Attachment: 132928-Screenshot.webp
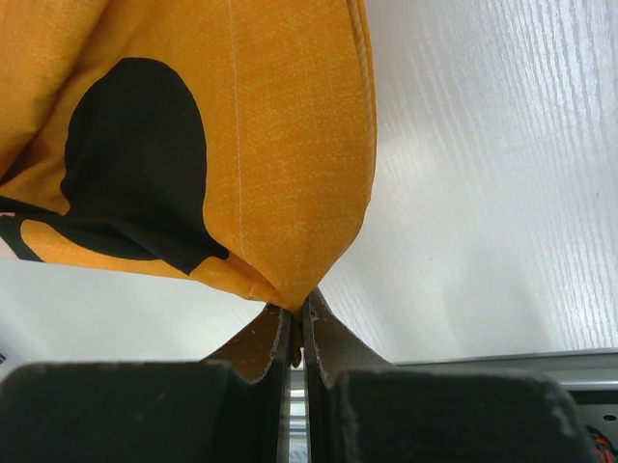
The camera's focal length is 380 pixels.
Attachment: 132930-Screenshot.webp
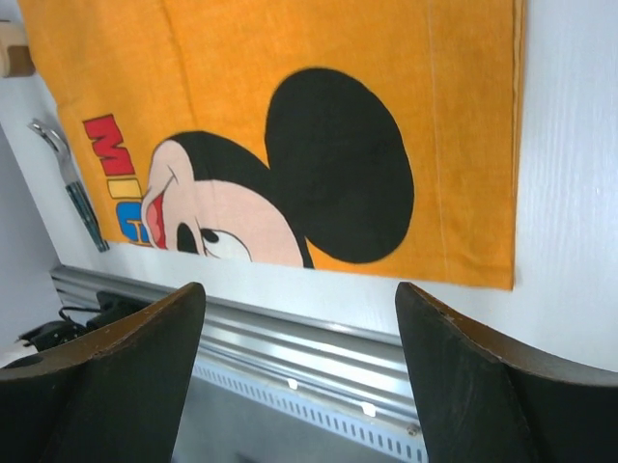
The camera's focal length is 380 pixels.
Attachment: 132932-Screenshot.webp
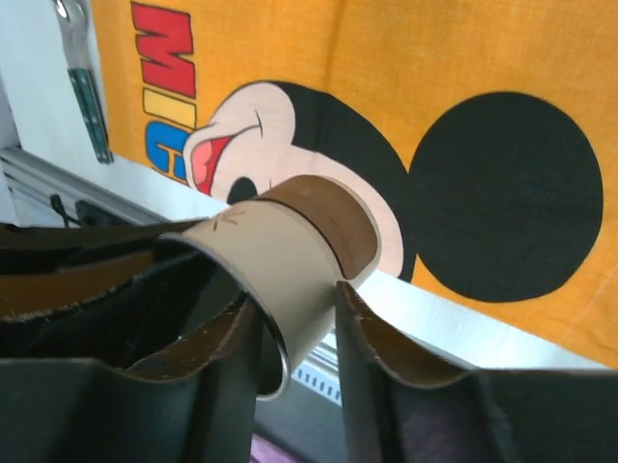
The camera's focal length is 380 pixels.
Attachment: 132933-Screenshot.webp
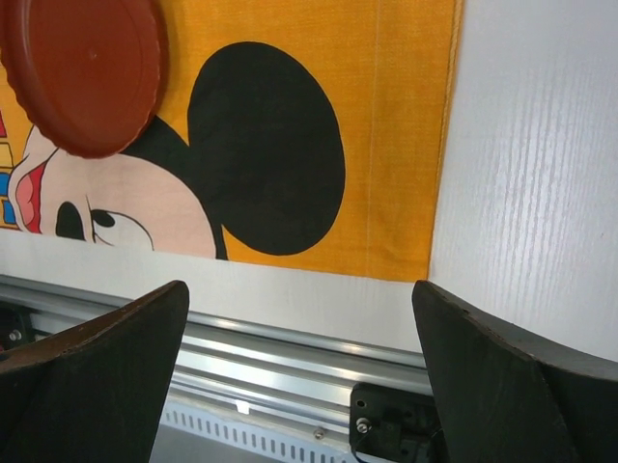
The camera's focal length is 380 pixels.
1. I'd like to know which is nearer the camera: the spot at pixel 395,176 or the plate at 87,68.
spot at pixel 395,176
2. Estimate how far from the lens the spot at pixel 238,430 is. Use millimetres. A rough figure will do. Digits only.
397
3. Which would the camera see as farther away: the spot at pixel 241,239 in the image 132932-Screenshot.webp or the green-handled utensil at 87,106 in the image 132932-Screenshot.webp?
green-handled utensil at 87,106 in the image 132932-Screenshot.webp
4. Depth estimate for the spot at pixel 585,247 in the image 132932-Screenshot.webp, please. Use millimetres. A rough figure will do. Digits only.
260
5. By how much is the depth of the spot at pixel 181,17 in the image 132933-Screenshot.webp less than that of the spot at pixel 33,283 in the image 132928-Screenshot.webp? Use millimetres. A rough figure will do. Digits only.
78
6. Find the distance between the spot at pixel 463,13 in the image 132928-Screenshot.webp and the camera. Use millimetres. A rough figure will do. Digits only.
151
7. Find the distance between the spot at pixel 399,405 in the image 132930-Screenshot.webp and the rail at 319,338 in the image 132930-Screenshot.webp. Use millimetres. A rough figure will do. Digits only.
103
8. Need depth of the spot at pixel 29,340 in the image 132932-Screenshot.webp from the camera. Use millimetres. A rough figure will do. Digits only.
108
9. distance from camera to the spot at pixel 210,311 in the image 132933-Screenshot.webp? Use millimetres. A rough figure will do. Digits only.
366
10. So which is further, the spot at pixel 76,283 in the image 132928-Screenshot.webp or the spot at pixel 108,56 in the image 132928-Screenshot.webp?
spot at pixel 76,283 in the image 132928-Screenshot.webp
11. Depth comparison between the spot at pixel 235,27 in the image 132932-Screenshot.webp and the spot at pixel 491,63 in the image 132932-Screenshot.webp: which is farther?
spot at pixel 235,27 in the image 132932-Screenshot.webp
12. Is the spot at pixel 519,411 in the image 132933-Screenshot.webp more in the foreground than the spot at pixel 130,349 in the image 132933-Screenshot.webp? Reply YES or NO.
YES.
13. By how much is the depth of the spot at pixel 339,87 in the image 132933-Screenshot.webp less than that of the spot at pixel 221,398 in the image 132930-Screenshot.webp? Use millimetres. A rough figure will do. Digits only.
309
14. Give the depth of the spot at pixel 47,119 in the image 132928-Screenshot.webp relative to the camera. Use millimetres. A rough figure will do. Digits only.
219
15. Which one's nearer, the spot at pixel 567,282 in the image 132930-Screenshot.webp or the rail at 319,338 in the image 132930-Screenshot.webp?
spot at pixel 567,282 in the image 132930-Screenshot.webp
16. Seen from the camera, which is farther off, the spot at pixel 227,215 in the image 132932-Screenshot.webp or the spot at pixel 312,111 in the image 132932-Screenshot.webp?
spot at pixel 312,111 in the image 132932-Screenshot.webp
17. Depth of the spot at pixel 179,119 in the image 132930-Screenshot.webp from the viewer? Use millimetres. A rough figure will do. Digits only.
390
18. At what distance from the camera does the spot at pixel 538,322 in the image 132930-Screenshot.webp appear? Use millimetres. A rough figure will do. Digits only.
267
